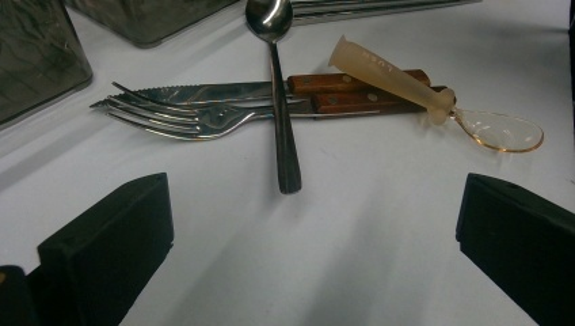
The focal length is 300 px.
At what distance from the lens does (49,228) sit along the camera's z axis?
118mm

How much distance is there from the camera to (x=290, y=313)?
0.113 metres

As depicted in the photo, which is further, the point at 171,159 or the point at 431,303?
the point at 171,159

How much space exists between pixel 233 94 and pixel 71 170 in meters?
0.088

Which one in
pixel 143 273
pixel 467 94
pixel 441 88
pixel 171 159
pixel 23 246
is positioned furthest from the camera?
pixel 467 94

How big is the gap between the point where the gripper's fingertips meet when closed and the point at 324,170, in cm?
4.2

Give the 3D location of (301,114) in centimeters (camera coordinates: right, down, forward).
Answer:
(0.8, -2.8, 16.9)

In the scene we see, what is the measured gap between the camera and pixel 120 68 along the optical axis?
177 millimetres

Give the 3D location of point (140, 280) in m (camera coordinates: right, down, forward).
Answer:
(-0.035, 0.028, 0.070)

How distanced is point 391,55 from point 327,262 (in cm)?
17.5

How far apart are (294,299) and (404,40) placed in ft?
0.735

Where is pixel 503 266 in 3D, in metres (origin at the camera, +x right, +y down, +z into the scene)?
(0.051, 0.025, 0.069)

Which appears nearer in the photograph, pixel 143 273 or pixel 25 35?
pixel 143 273

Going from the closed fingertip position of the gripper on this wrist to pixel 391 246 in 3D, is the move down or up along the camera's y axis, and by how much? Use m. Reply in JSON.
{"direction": "down", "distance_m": 0.031}

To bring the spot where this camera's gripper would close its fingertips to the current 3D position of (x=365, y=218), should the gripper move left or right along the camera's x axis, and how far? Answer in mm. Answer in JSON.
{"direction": "right", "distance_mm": 28}

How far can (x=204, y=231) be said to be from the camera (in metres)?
0.127

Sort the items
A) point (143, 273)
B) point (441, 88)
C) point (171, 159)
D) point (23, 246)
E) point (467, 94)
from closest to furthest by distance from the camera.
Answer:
1. point (143, 273)
2. point (23, 246)
3. point (171, 159)
4. point (441, 88)
5. point (467, 94)

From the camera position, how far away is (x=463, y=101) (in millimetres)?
207

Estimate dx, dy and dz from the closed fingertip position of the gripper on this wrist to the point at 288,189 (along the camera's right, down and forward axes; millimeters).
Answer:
(-9, 4, 13)

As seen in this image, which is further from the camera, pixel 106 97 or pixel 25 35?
pixel 106 97

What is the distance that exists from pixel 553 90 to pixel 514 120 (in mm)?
102

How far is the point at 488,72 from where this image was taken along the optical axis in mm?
234

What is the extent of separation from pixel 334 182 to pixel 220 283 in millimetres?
72

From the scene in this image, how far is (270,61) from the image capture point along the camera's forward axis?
0.194 metres

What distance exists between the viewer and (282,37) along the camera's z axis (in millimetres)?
219

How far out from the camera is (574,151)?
0.191m
